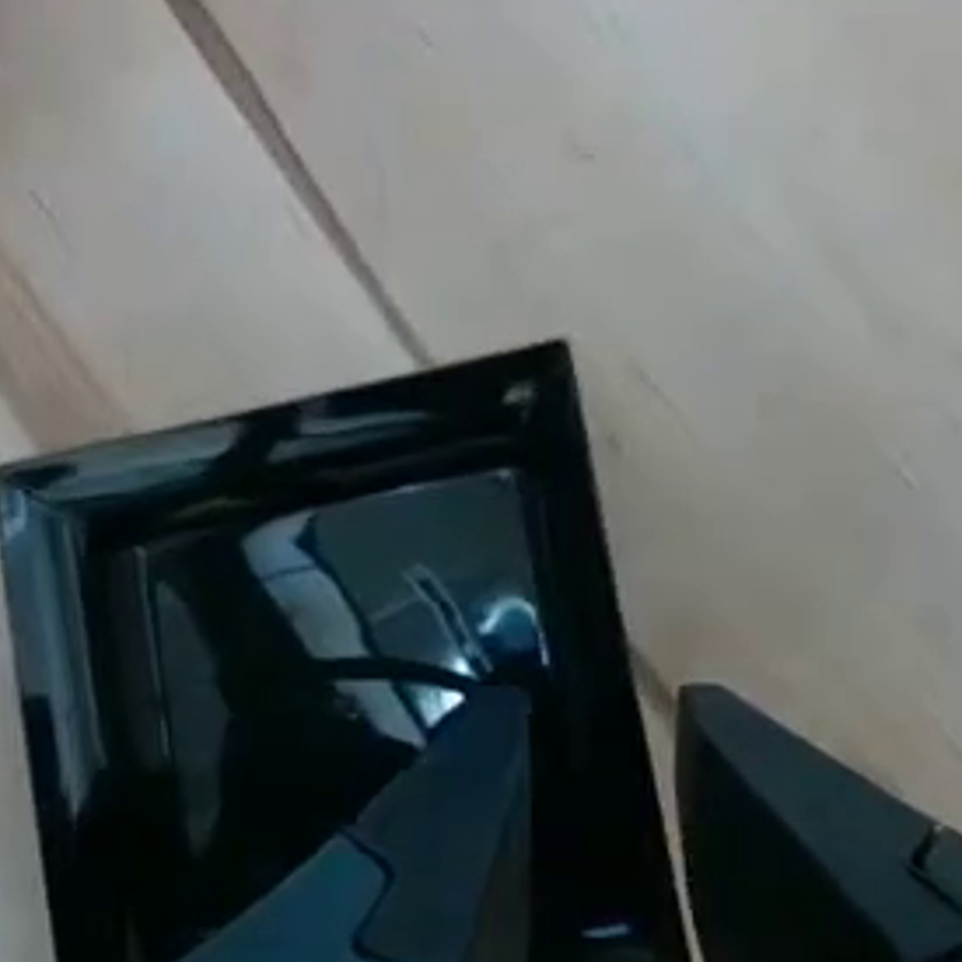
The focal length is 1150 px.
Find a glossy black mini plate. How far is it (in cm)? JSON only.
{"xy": [295, 564], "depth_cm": 12.4}
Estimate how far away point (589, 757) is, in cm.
11.3
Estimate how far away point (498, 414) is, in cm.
11.6
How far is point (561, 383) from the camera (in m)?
0.112
